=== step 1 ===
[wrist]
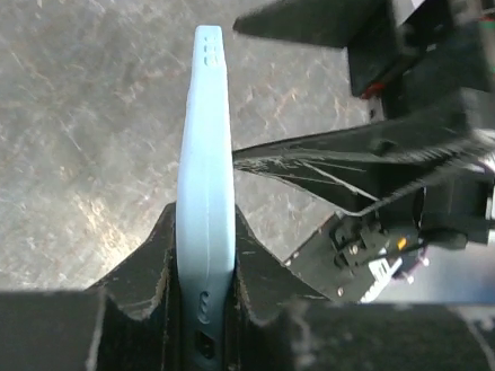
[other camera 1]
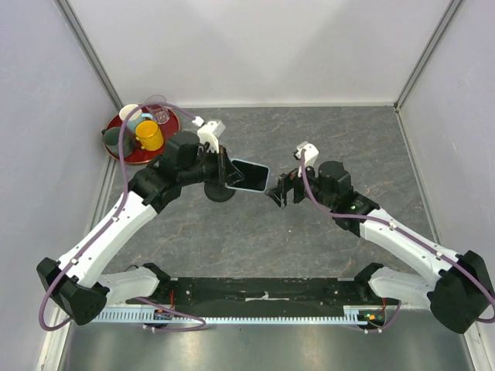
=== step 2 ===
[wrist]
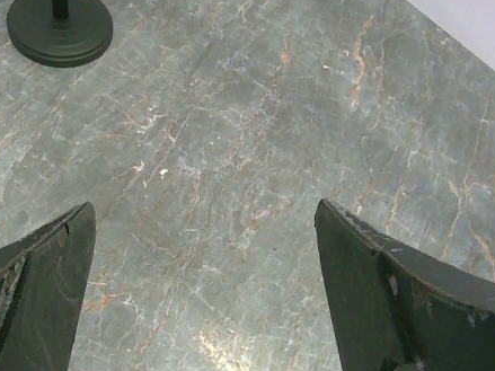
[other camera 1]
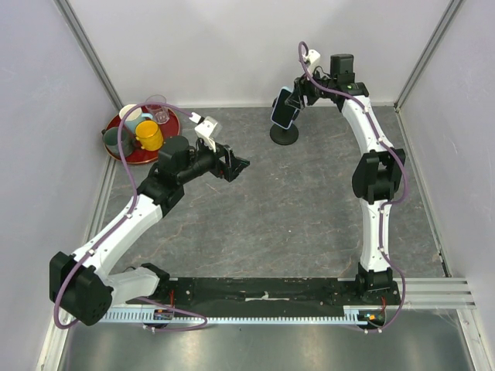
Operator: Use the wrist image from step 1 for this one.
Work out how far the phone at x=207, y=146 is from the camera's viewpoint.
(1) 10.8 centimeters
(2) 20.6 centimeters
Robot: 1
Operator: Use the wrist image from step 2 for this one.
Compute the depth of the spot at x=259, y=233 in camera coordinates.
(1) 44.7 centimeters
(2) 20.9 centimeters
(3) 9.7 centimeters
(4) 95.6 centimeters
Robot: 1
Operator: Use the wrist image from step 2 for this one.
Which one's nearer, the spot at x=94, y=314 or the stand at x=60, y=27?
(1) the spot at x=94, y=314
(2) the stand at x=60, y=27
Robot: 1
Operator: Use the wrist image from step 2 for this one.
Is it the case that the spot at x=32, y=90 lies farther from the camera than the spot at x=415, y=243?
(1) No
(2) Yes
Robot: 1
